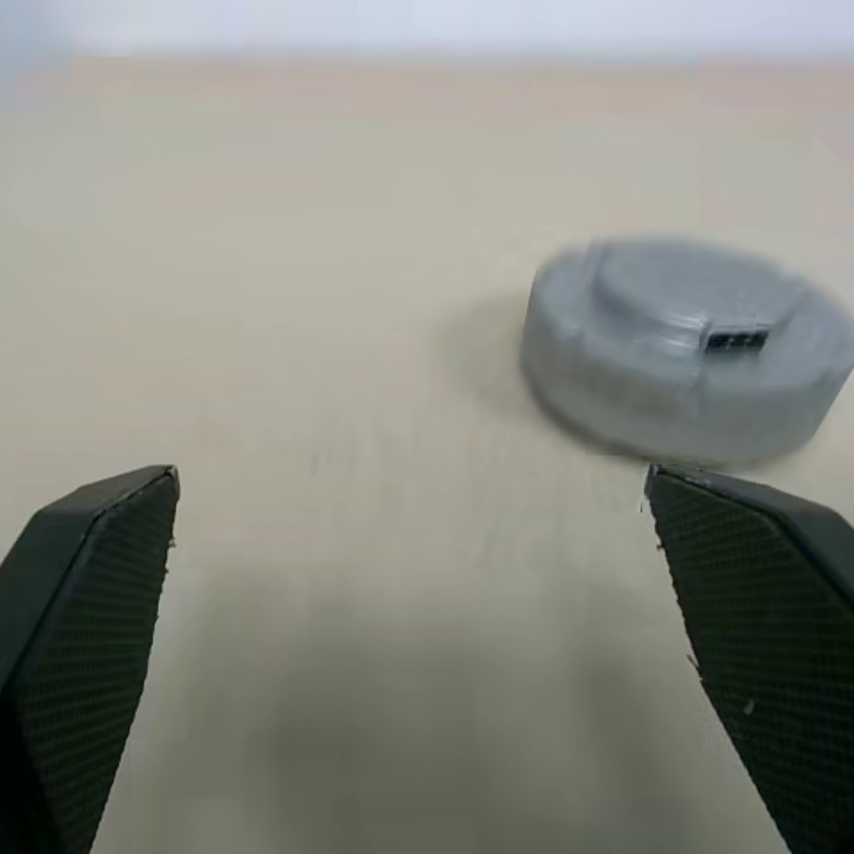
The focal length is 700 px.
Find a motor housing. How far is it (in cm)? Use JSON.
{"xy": [676, 381], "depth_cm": 17.1}
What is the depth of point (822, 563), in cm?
6.7
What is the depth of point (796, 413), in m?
0.174
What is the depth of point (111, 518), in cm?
7.6
